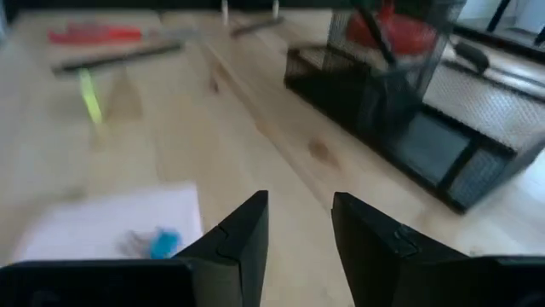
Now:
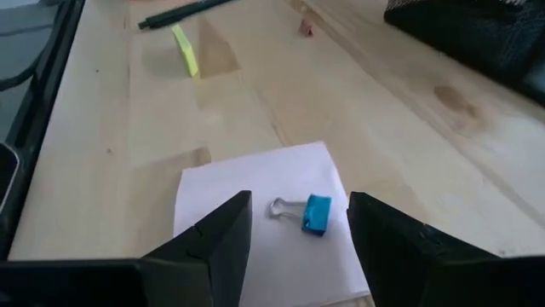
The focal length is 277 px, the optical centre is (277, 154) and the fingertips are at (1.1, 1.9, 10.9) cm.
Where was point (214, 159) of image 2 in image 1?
[88, 199]
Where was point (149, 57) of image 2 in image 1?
[55, 99]
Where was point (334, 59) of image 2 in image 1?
[233, 114]
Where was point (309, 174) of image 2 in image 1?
[174, 214]
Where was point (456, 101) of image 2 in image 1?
[324, 155]
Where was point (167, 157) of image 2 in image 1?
[39, 194]
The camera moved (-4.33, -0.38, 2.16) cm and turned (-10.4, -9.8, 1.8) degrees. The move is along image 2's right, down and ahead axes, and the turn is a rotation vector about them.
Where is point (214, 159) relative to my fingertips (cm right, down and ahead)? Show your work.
Same point in image 1: (88, 199)
Lens distortion: small
Without the rotation = (88, 199) rotated by (10.4, 9.8, -1.8) degrees = (153, 151)
Parallax in x = 153 - 214 = -61 px
Pixels from centre = 153 - 277 = -124 px
Depth = (focal length * move right - pixels from centre * move ahead) / parallax = (277 * (-4.33) - (-124) * 2.16) / (-61) = (-1199.41 - (-267.84)) / (-61) = -931.57 / (-61) = 15.3 cm
Right of the camera = (x - centre x) * depth / focal length = (214 - 277) * 15.3 / 277 = -3.5 cm
Down from the camera = (y - centre y) * depth / focal length = (159 - 154) * 15.3 / 277 = 0.3 cm
Offset = (right, down, depth) - fingertips = (-3.5, 0.3, 15.3) - (1.1, 1.9, 10.9) = (-4.6, -1.6, 4.4) cm
Between the fingers? no
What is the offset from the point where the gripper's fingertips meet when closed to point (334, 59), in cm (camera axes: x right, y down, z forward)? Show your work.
Same point in image 1: (233, 114)
Lens distortion: small
Without the rotation = (233, 114) rotated by (10.4, 9.8, -1.8) degrees = (278, 62)
Parallax in x = 278 - 334 = -56 px
Pixels from centre = 278 - 277 = 1 px
Depth = (focal length * move right - pixels from centre * move ahead) / parallax = (277 * (-4.33) - 1 * 2.16) / (-56) = (-1199.41 - 2.16) / (-56) = -1201.57 / (-56) = 21.5 cm
Right of the camera = (x - centre x) * depth / focal length = (334 - 277) * 21.5 / 277 = 4.4 cm
Down from the camera = (y - centre y) * depth / focal length = (59 - 154) * 21.5 / 277 = -7.4 cm
Offset = (right, down, depth) - fingertips = (4.4, -7.4, 21.5) - (1.1, 1.9, 10.9) = (3.3, -9.3, 10.6) cm
Between the fingers? no
